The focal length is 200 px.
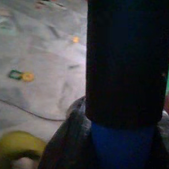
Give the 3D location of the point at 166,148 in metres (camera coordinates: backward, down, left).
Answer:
(-0.056, 0.019, -0.024)

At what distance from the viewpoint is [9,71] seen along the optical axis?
1.237 meters

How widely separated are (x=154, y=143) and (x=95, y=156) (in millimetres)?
19

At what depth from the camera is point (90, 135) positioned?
61 mm

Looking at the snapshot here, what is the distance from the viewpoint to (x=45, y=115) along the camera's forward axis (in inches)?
42.10

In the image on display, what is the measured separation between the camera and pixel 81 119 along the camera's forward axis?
0.066 metres

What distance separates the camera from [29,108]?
107.4 cm

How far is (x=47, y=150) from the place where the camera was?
0.061m

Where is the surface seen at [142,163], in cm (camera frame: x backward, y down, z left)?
(-6.1, 2.5, -1.8)

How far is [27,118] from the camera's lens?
3.355 feet

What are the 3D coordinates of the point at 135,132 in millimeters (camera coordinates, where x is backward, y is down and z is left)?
(-57, 14, -15)

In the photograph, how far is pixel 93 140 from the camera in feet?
0.201

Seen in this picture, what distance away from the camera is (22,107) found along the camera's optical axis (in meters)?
1.065
